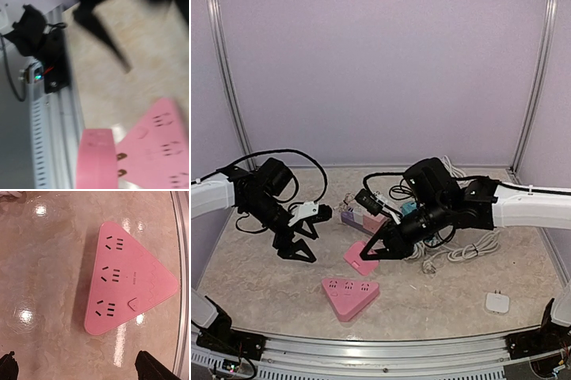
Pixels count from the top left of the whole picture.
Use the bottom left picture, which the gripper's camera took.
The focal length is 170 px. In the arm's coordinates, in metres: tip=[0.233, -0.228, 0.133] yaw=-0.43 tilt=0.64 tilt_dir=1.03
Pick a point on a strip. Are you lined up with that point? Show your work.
Strip: at (126, 278)
Where the gripper would land if lowered straight down: (67, 333)
Gap right in the picture ≈ 0.071 m
Gap up in the picture ≈ 0.068 m
Picture right, in the arm's axes = (cos(yaw), sin(yaw)) = (cos(-0.43), sin(-0.43)) = (0.909, -0.417)
Picture up, in the arm's axes = (-sin(yaw), cos(yaw)) = (0.417, 0.909)
Move = gap right × picture right + gap up × picture up = 0.071 × (0.909, -0.417) + 0.068 × (0.417, 0.909) = (0.093, 0.032) m
New position = tip + move = (0.233, -0.228) + (0.093, 0.032) = (0.326, -0.196) m
Length of the move = √(0.093² + 0.032²) = 0.098 m
Lined up (within 0.02 m)? 0.098 ≥ 0.02, so no
